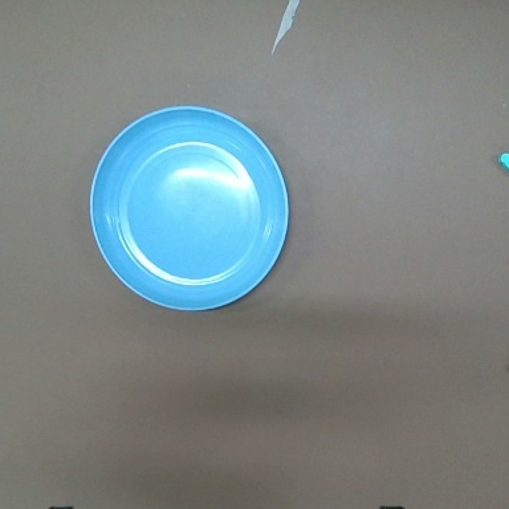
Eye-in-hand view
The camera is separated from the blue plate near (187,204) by 21 in.
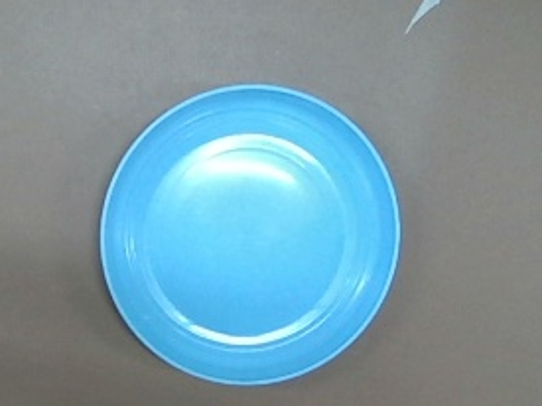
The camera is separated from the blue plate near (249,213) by 20 in.
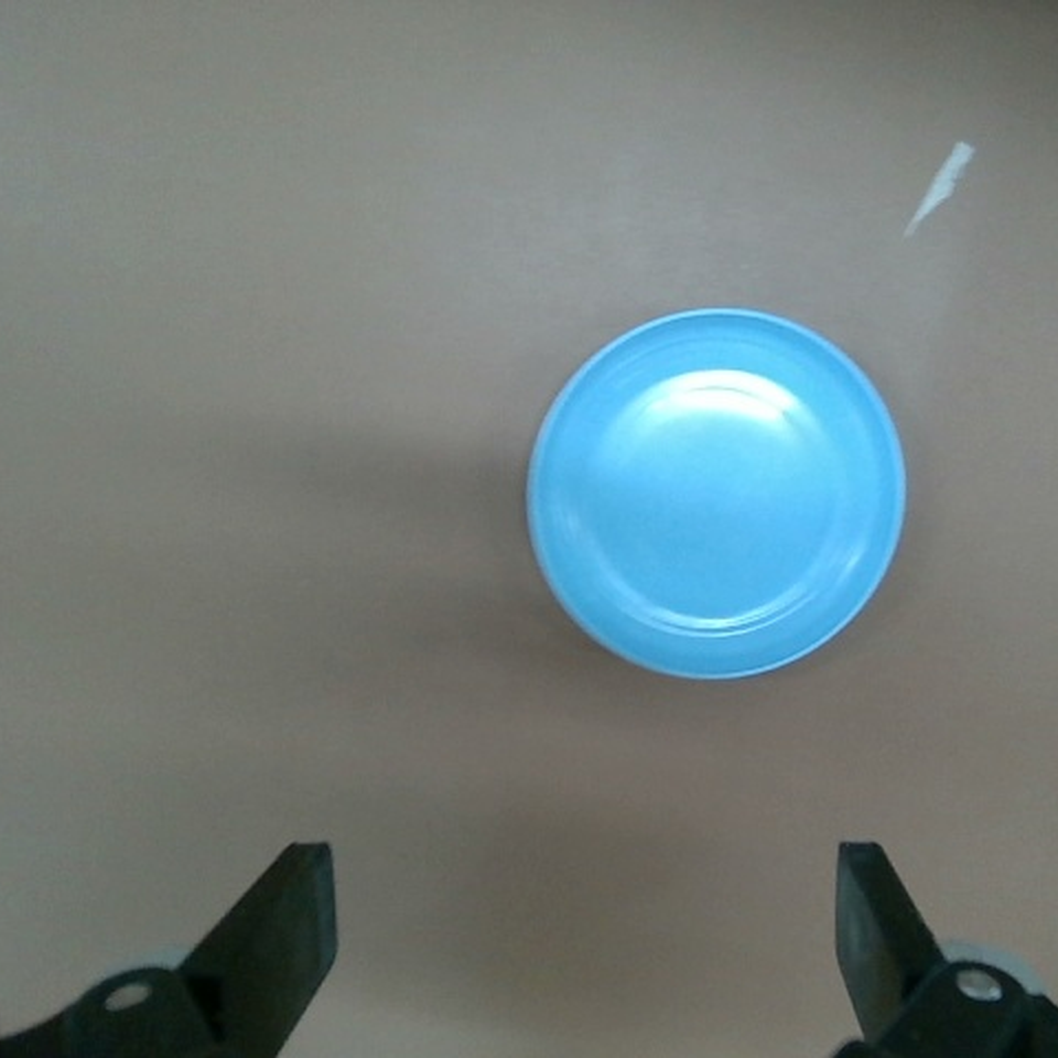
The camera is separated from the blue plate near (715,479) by 18 in.
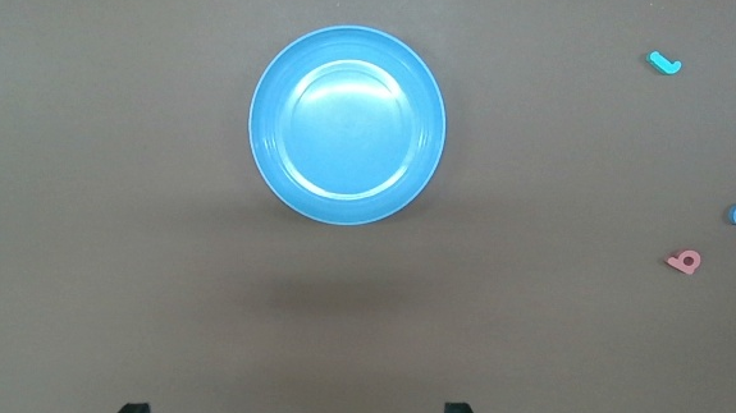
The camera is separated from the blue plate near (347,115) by 20 in.
